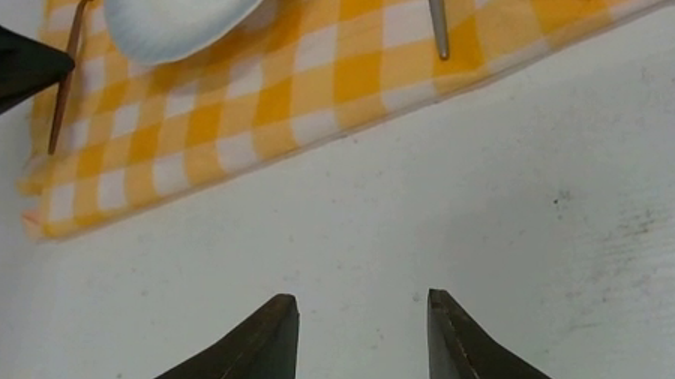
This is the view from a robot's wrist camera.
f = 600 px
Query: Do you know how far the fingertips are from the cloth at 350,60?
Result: 171 millimetres
